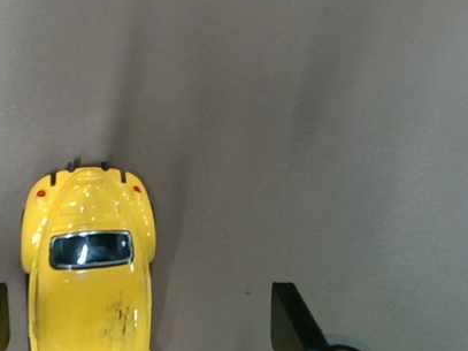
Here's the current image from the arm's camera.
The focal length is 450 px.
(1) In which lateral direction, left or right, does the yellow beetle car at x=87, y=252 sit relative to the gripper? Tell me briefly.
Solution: Compared with the jaws, the yellow beetle car at x=87, y=252 is off to the left.
